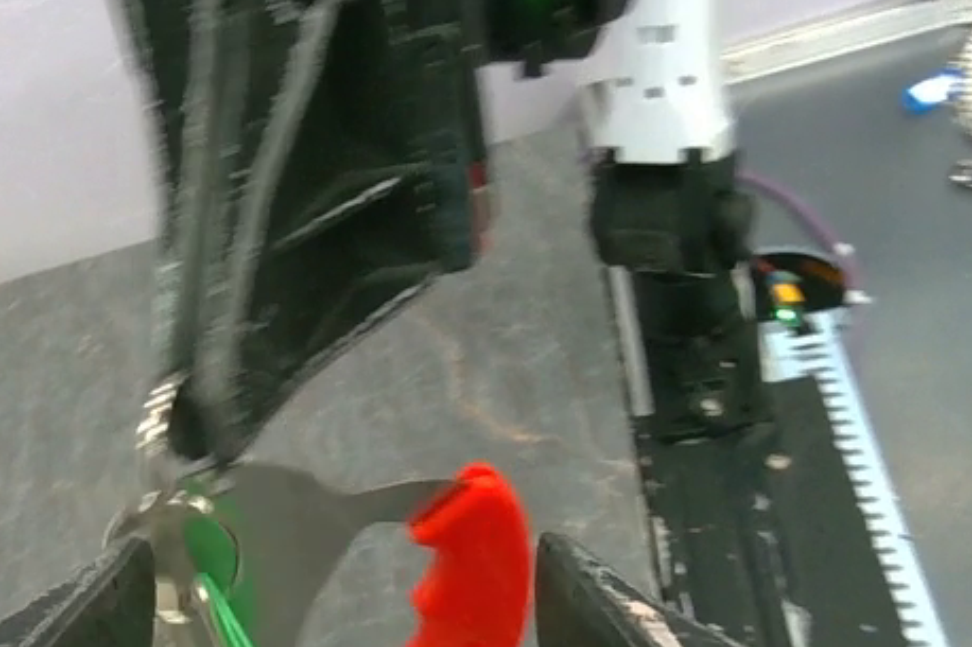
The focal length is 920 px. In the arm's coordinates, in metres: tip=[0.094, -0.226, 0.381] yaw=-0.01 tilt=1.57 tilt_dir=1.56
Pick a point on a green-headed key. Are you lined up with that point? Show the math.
Green-headed key: pixel (234, 631)
Where the gripper would land if lowered vertically: below the image
Offset right in the image ≈ -0.020 m
Offset up in the image ≈ -0.009 m, ignoring height (the point only appears above the landing spot because of the viewpoint)
Image right, in the arm's axes = (cos(yaw), sin(yaw)) = (cos(-0.01), sin(-0.01)) = (1.000, -0.010)
Image up, in the arm's axes = (-sin(yaw), cos(yaw)) = (0.010, 1.000)
Move = offset right × image right + offset up × image up = -0.020 × (1.000, -0.010) + (-0.009) × (0.010, 1.000) = (-0.020, -0.009) m
New position = tip + move = (0.094, -0.226) + (-0.020, -0.009) = (0.074, -0.235) m
Distance to move = √((-0.020)² + (-0.009)²) = 0.022 m
Lined up (within 0.02 m)? 0.022 ≥ 0.02, so no
